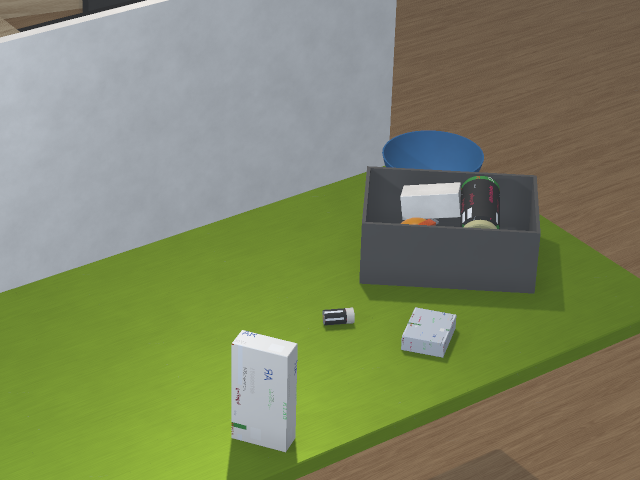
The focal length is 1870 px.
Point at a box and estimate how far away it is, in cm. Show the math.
Location: (428, 332)
Edges: (405, 328), (451, 336)
Apparent size = sqrt((451 - 405)**2 + (336 - 328)**2) = 47 px
True size ~ 7.5 cm
Distance = focal length * true size / apparent size = 1870 * 7.5 / 47 = 298.4 cm
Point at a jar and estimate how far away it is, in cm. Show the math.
Location: (480, 203)
Edges: (461, 201), (499, 201)
Apparent size = 499 - 461 = 38 px
True size ~ 6.5 cm
Distance = focal length * true size / apparent size = 1870 * 6.5 / 38 = 319.9 cm
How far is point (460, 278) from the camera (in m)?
3.19
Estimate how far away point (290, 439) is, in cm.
280.6
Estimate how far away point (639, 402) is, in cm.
415.4
